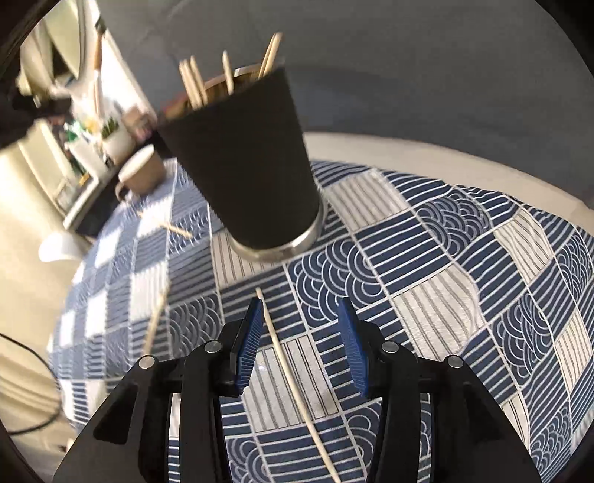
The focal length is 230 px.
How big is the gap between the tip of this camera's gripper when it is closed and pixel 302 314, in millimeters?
67

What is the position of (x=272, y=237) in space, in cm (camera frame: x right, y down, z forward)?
(-2.2, -0.9, 21.0)

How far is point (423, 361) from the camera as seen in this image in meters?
0.069

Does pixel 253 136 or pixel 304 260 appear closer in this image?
pixel 253 136

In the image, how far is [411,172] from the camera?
25.4 cm

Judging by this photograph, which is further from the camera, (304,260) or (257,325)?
(304,260)

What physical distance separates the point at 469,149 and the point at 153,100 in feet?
2.106

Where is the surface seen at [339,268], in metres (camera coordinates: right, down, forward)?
(0.040, 0.019, 0.208)

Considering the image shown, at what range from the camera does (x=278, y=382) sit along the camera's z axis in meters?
0.164

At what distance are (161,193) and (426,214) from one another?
43.5cm

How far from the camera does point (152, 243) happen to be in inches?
11.85

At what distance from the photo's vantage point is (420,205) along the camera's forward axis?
22.1 cm

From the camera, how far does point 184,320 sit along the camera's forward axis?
21.6cm

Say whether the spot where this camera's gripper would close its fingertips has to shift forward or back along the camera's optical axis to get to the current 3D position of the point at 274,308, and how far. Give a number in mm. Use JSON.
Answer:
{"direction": "forward", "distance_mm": 72}

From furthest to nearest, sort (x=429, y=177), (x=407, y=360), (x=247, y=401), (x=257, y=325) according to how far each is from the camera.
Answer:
(x=429, y=177), (x=247, y=401), (x=257, y=325), (x=407, y=360)

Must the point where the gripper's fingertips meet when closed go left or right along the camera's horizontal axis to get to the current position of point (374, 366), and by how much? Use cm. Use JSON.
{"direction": "right", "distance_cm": 2.6}

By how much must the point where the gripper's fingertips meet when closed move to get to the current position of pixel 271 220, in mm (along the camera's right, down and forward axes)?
(-22, -59, 65)

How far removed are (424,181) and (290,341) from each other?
0.231 m

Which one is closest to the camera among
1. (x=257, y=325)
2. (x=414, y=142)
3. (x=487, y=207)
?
(x=257, y=325)

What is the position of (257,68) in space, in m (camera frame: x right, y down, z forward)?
(-0.034, -0.155, 0.152)

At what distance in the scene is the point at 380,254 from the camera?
0.204m

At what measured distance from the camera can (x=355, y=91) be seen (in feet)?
0.796

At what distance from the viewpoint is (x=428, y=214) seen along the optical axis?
21.3 centimetres

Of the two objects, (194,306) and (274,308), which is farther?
(194,306)

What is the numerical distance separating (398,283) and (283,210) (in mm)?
119

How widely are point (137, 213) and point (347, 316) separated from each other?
440 mm

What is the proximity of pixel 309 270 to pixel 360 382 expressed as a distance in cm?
14.8
